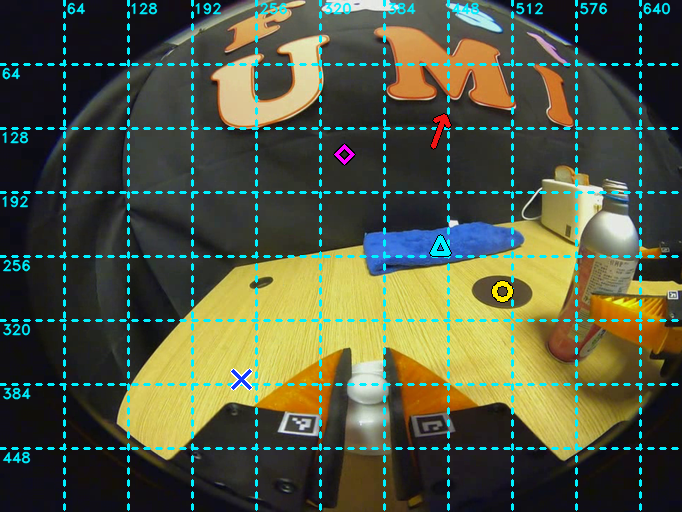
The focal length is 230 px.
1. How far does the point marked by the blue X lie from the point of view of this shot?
Seen from the camera, the point marked by the blue X lies at a depth of 21.8 cm.
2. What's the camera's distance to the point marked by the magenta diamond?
The distance between the lens and the point marked by the magenta diamond is 46.1 cm.
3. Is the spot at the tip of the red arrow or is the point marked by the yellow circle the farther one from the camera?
Comparing the point marked by the yellow circle and the spot at the tip of the red arrow, the more distant object is the spot at the tip of the red arrow.
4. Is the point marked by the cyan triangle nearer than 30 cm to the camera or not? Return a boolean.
false
